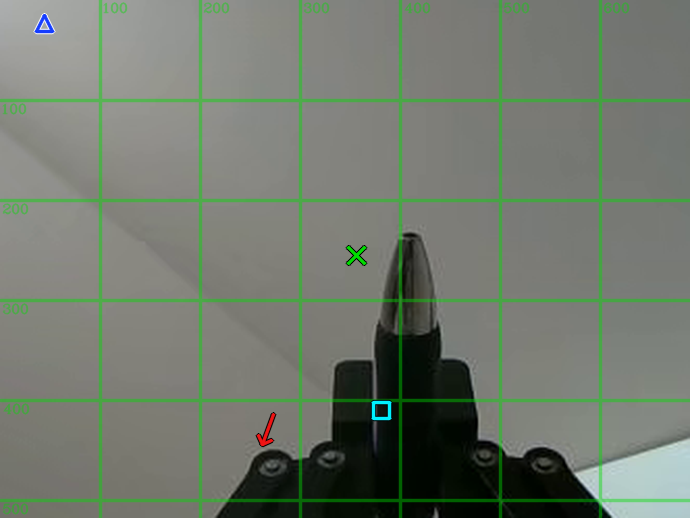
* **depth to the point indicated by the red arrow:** 0.877 m.
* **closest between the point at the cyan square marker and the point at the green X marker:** The point at the cyan square marker.
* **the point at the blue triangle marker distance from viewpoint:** 0.700 m.
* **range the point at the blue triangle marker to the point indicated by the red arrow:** 0.471 m.
